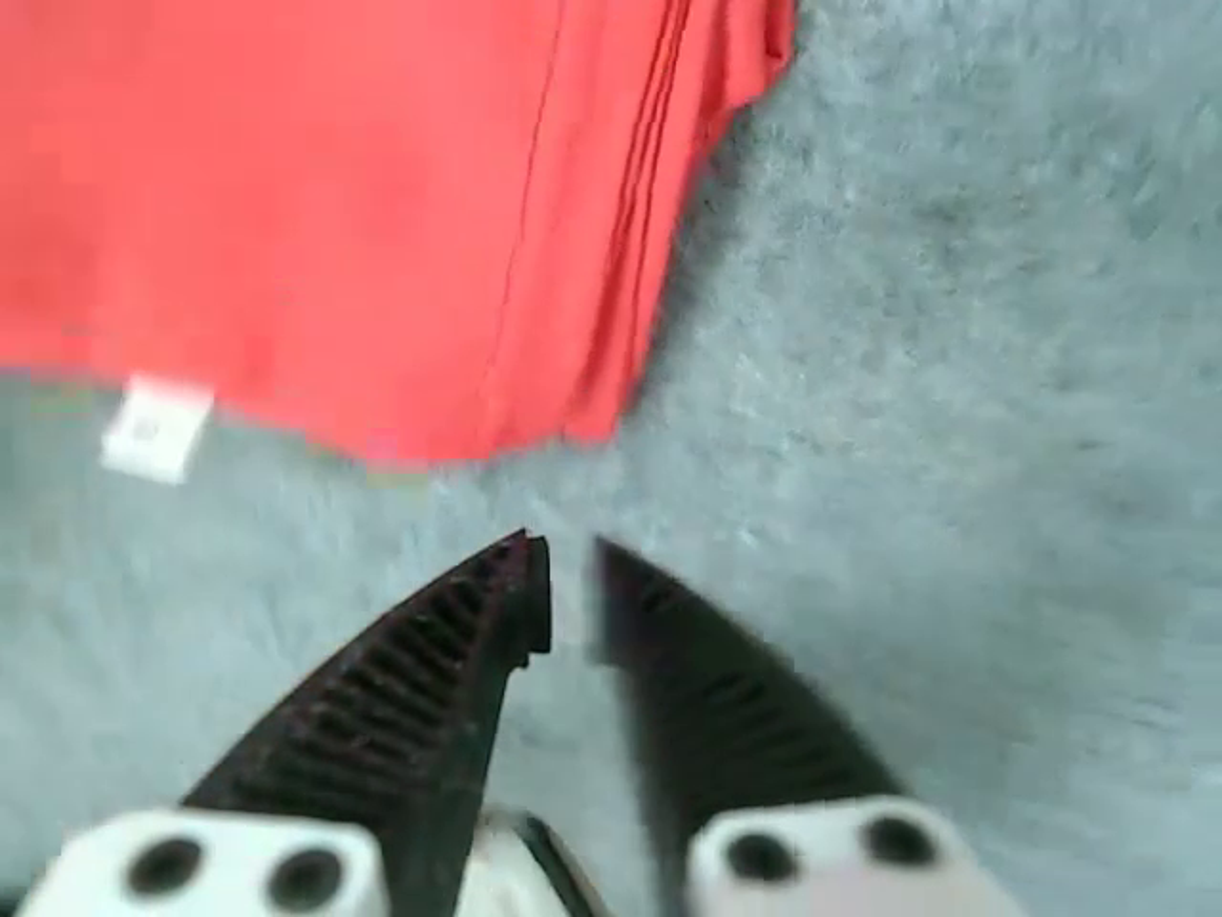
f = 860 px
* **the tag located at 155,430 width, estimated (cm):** 2.0
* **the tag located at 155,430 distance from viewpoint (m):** 0.203
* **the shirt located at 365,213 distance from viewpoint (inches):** 7.2
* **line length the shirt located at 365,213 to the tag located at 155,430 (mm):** 73
